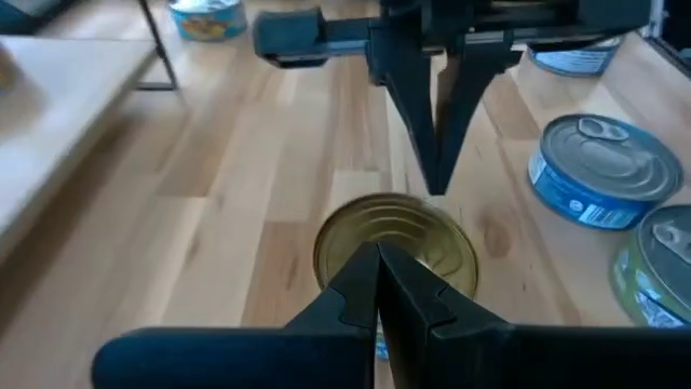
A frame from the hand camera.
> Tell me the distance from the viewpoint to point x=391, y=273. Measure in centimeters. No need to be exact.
~8 cm
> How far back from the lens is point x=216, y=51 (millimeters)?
~391 mm
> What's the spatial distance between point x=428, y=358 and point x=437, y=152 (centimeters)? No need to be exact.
~15 cm
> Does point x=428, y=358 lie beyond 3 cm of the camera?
yes
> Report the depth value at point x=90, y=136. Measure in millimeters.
~233 mm
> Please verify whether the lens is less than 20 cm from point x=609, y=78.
no
